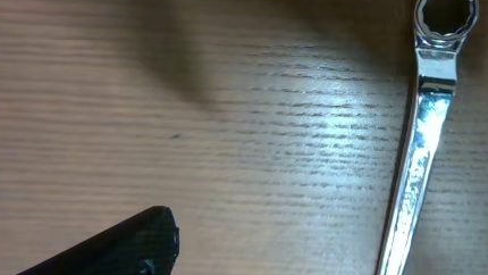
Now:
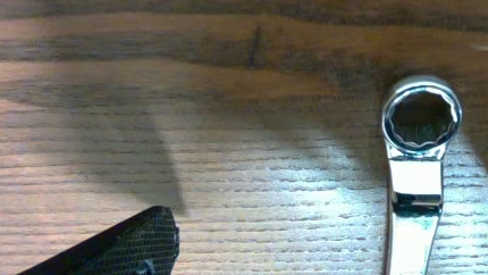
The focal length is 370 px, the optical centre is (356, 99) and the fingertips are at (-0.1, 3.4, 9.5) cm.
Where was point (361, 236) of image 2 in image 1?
[382, 125]
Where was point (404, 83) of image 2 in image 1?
out of view
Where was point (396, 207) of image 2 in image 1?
[419, 89]
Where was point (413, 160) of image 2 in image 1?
[435, 49]
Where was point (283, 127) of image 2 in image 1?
[329, 20]
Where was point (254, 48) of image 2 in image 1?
out of view
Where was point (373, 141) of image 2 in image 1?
[401, 37]
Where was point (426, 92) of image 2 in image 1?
out of view
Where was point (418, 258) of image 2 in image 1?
[433, 136]
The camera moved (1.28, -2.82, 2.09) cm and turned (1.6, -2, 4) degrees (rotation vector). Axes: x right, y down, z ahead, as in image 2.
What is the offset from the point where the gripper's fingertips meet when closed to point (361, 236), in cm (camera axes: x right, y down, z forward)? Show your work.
Match in image 1: (382, 125)
Lens distortion: small
Without the rotation = (382, 125) rotated by (-1.6, 2, -4) degrees = (397, 133)
Disparity in y = 133 - 236 = -103 px
Pixels from centre = 133 - 99 = 34 px
Depth = (focal length * move down - pixels from centre * move ahead) / disparity = (370 * (-2.82) - 34 * 2.09) / (-103) = (-1043.4 - 71.06) / (-103) = -1114.46 / (-103) = 10.8 cm
Right of the camera = (x - centre x) * depth / focal length = (361 - 356) * 10.8 / 370 = 0.1 cm
Down from the camera = (y - centre y) * depth / focal length = (236 - 99) * 10.8 / 370 = 4.0 cm
Offset = (right, down, depth) - fingertips = (0.1, 4.0, 10.8) - (-0.1, 3.4, 9.5) = (0.2, 0.6, 1.3) cm
Is that point where the fingertips would close? maybe
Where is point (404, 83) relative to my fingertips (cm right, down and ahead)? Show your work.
Match in image 1: out of view, so can't triangulate
Depth ≈ 8.2 cm
Right of the camera = (x - centre x) * depth / focal length = (404 - 356) * 8.2 / 370 = 1.1 cm
Down from the camera = (y - centre y) * depth / focal length = (83 - 99) * 8.2 / 370 = -0.4 cm
Offset = (right, down, depth) - fingertips = (1.1, -0.4, 8.2) - (-0.1, 3.4, 9.5) = (1.2, -3.8, -1.3) cm
Is that point where the fingertips would close? no
